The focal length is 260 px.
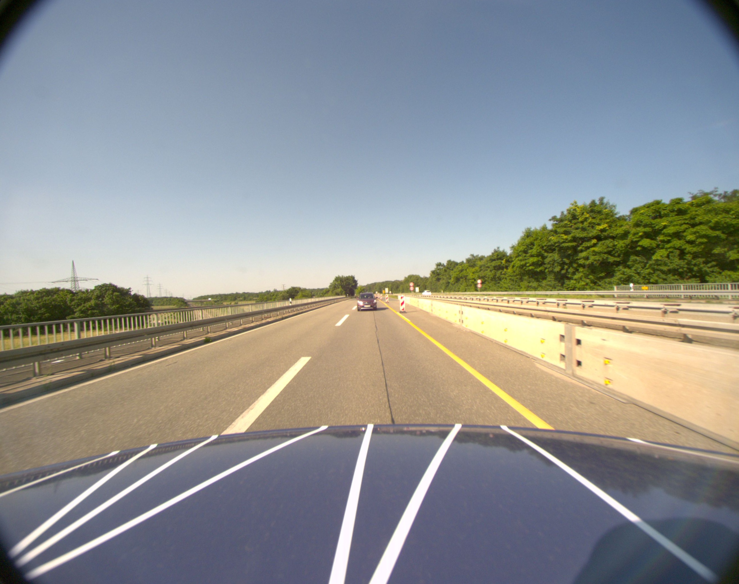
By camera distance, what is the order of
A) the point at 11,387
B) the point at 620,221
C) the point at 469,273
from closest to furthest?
the point at 11,387 → the point at 620,221 → the point at 469,273

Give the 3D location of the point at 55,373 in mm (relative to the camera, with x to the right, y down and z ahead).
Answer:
(-7172, 1773, 5893)

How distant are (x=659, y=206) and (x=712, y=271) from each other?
6584 millimetres

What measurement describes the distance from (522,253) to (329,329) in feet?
109

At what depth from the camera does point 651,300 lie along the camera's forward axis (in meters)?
19.4

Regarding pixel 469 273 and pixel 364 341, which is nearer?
pixel 364 341

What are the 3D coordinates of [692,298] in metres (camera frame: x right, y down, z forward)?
(25.34, 0.25, 20.46)

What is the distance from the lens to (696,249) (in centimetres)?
1977

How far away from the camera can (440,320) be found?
13510mm

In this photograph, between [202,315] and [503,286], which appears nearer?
[202,315]

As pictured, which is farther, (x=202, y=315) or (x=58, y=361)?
(x=202, y=315)

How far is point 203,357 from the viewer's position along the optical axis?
23.9ft

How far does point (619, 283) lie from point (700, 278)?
15.8 ft

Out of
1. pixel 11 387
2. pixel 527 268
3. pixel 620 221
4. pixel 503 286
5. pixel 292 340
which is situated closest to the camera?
pixel 11 387

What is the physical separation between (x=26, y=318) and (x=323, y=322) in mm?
107250

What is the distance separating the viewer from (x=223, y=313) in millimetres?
13054

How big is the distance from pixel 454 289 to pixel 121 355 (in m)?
70.1

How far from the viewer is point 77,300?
255 feet

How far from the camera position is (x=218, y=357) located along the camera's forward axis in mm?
7135

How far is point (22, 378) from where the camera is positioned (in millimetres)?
5573

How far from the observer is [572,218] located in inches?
1118

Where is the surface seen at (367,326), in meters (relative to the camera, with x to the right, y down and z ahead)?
(-0.17, 1.51, 12.42)

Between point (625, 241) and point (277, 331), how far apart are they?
30.6 m
